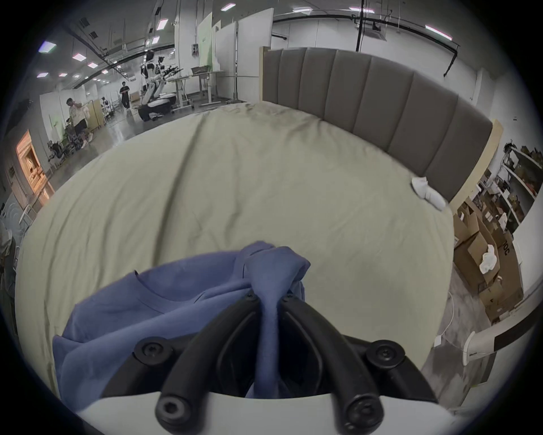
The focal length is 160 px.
What's the camera depth reading for the surface at <330, 247>?
=> 220 mm
What's the camera depth reading for the surface at <180, 100>?
=> 2323 mm
What's the camera depth reading for the surface at <204, 137>?
=> 436 mm
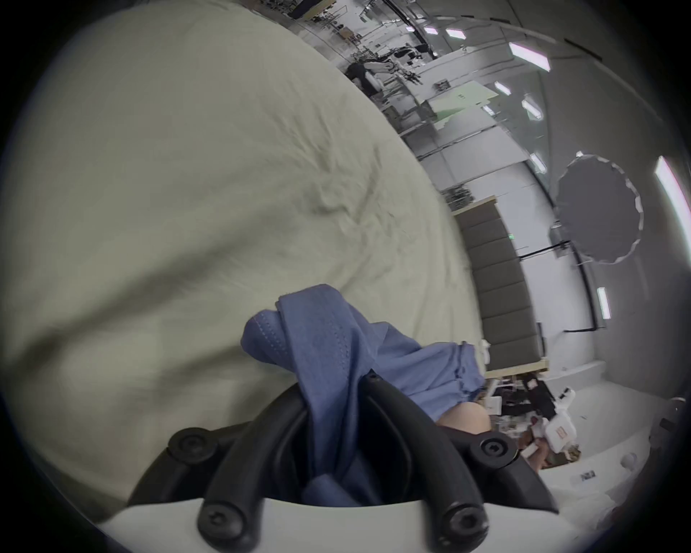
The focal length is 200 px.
What's the camera depth reading for the surface at <202, 358>?
=> 100 mm
What's the camera depth reading for the surface at <440, 134>?
=> 2946 mm
What's the camera depth reading for the surface at <199, 400>?
=> 89 mm
